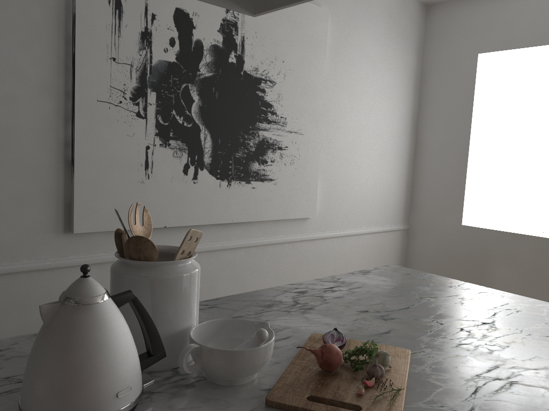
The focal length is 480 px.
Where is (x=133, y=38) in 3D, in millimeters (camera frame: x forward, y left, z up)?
(2176, 646, 764)

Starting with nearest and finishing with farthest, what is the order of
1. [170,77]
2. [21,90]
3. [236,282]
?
[21,90] → [170,77] → [236,282]

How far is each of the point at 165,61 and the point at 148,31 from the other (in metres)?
0.15

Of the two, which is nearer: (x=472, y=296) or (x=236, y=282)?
(x=472, y=296)

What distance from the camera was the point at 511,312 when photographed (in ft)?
4.50

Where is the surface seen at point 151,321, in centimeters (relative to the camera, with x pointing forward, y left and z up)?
(79, 20, -19)

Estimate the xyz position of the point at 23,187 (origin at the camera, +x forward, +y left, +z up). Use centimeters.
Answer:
(198, 105, 7)

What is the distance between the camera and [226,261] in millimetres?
2727

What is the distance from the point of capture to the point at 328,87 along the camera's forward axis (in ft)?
10.2

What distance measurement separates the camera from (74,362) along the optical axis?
66 centimetres

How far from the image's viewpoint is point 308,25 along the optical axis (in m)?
2.88

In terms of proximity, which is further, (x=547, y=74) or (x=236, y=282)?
(x=547, y=74)

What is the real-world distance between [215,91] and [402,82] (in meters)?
1.76

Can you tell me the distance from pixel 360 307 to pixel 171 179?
1.36 metres

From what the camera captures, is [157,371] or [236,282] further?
[236,282]

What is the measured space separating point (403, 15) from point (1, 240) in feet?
10.1

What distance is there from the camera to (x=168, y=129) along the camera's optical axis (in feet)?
7.69

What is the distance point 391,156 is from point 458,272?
3.35ft

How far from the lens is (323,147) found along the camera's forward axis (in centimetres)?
315

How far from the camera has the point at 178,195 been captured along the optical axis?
2.42m

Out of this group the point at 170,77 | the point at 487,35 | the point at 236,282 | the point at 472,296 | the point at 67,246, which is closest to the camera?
the point at 472,296

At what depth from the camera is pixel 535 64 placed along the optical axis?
11.6ft

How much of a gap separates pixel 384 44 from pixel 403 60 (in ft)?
0.88
